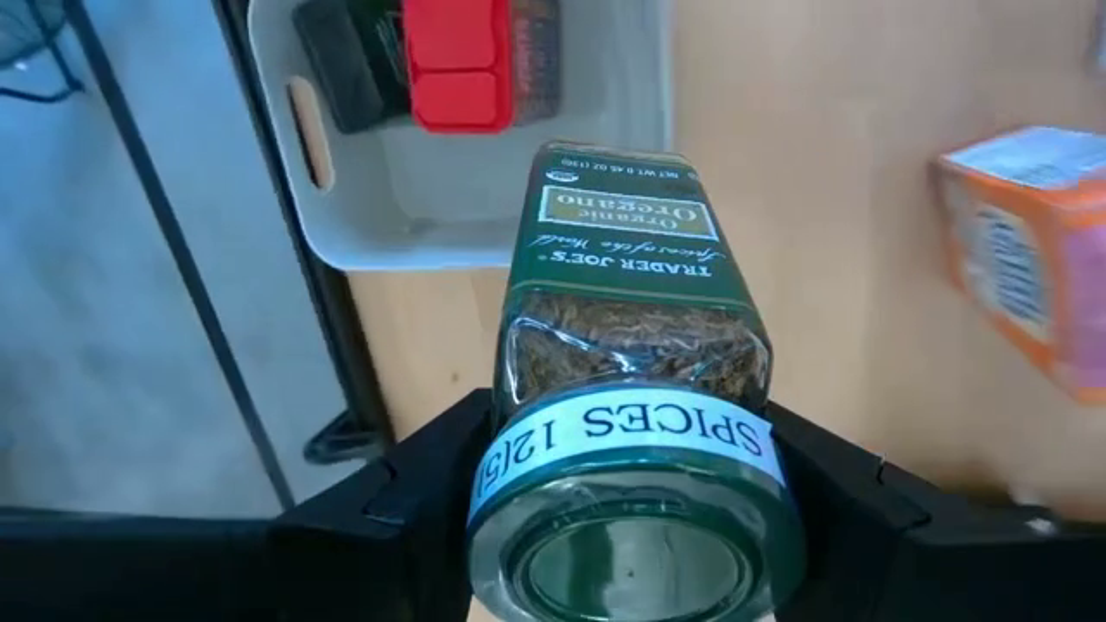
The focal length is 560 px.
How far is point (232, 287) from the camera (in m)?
1.590
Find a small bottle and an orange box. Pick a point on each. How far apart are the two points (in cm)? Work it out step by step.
Small bottle: at (635, 526), depth: about 7.1 cm
Orange box: at (1020, 182), depth: about 18.5 cm
Offset in the image plane: about 16.1 cm
Depth offset = 18.5 - 7.1 = 11.4 cm
Straight-line distance = sqrt(offset in the image plane^2 + depth offset^2) = sqrt(16.1^2 + 11.4^2) = 19.7 cm
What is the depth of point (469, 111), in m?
0.243
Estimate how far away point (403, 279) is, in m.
0.386
